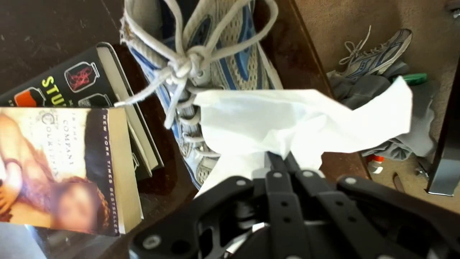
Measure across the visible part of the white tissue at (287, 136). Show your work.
Real span ≈ 12.9 cm
Edge pixels: (206, 142), (409, 128)
Apparent span = √((409 - 206)² + (142 - 128)²) = 203 px
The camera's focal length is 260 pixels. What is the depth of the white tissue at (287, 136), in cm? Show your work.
Depth = focal length · real span / apparent span = 260 · 12.9 / 203 = 16.5 cm
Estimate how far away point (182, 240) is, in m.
0.087
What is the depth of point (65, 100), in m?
0.293
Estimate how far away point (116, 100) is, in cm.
27.3
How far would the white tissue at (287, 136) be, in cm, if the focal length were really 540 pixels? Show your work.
Depth = focal length · real span / apparent span = 540 · 12.9 / 203 = 34.3 cm
